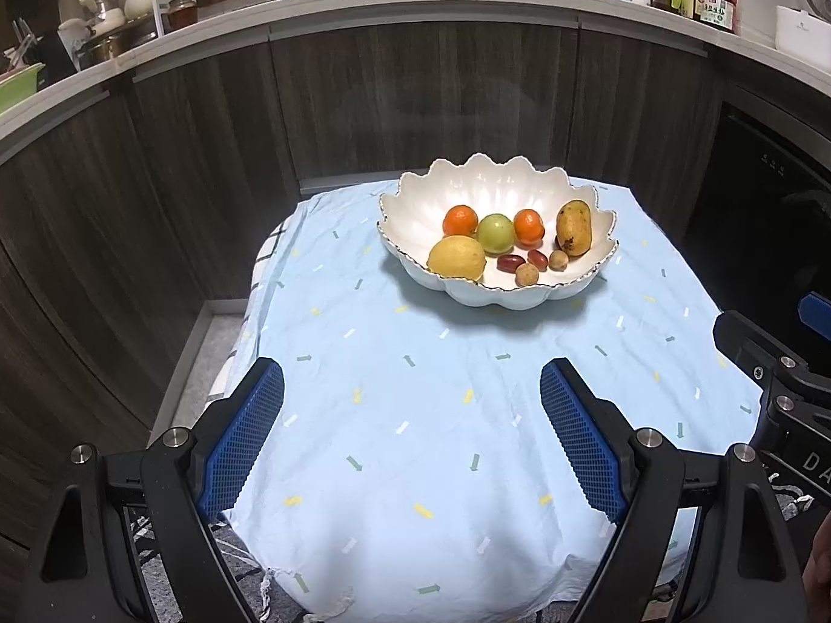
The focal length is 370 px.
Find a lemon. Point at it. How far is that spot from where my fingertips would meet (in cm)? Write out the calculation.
Where the fingertips would meet: pixel (410, 358), depth: about 13.1 cm
Lemon: pixel (454, 256), depth: about 37.7 cm
Forward = object depth - fingertip depth = 37.7 - 13.1 = 24.6 cm
Right of the fingertips: about 4.4 cm
Down from the fingertips: about -4.0 cm
Straight-line distance = sqrt(forward^2 + right^2 + down^2) = sqrt(24.6^2 + 4.4^2 + (-4.0)^2) = 25.3 cm
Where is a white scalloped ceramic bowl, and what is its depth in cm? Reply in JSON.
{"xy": [508, 187], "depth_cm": 51.8}
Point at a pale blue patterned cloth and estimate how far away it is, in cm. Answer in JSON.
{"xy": [410, 494], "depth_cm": 23.8}
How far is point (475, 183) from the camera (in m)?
0.52
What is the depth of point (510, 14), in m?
0.55
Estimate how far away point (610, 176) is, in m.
0.76
